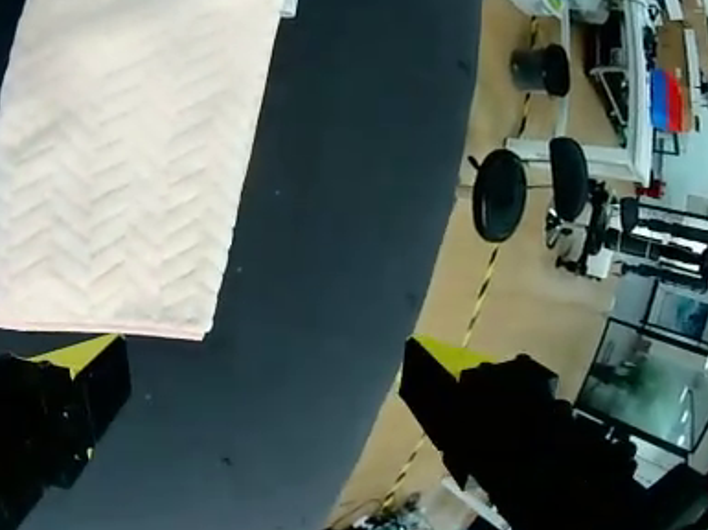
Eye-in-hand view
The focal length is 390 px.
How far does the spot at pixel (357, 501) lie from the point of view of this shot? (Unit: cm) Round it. 187 centimeters.
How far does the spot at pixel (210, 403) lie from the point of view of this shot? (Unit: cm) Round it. 32 centimeters.
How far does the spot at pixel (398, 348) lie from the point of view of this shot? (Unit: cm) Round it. 45 centimeters.
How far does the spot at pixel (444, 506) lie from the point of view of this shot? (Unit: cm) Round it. 266 centimeters.
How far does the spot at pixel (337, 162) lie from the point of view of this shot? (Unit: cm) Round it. 33 centimeters.
